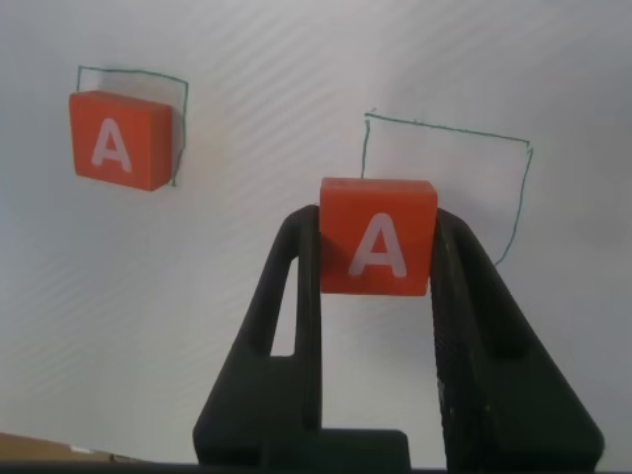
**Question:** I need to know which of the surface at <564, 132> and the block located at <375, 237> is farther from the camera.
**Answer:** surface at <564, 132>

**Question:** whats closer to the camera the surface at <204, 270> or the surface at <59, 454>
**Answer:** surface at <204, 270>

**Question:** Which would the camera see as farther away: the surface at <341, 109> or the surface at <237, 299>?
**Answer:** surface at <237, 299>

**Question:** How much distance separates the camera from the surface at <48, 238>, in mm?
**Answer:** 193

